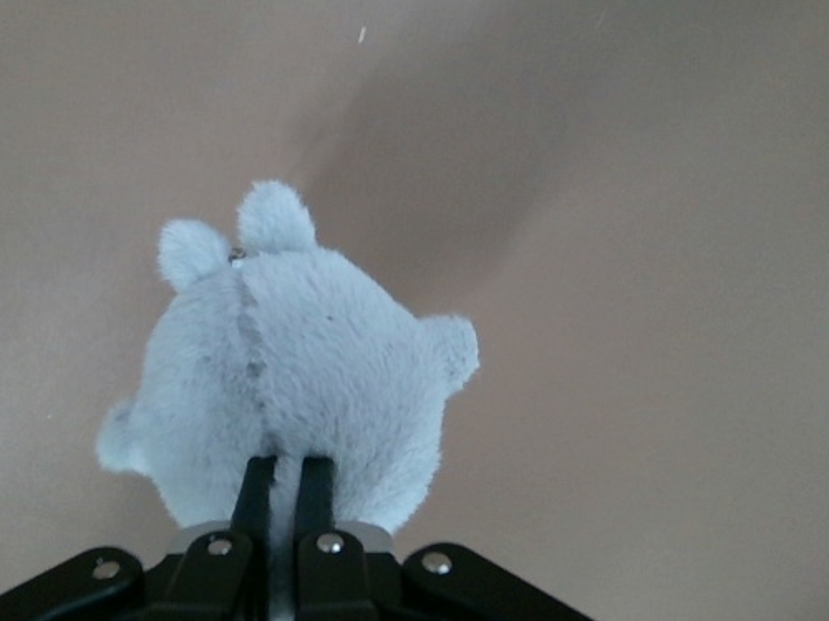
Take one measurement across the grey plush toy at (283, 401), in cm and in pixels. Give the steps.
Real size ≈ 8.1 cm
Opposite edges: (166, 313), (419, 504)
Size in pixels = √((419 - 166)² + (504 - 313)²) = 317 px
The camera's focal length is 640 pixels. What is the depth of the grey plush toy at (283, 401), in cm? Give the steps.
Distance from the camera = focal length × real size / size in pixels = 640 × 8.1 / 317 = 16.4 cm
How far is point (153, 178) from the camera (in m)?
0.282
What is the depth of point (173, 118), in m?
0.276
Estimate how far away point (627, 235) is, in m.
0.295
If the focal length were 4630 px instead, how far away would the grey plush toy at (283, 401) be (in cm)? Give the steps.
Distance from the camera = focal length × real size / size in pixels = 4630 × 8.1 / 317 = 118.3 cm
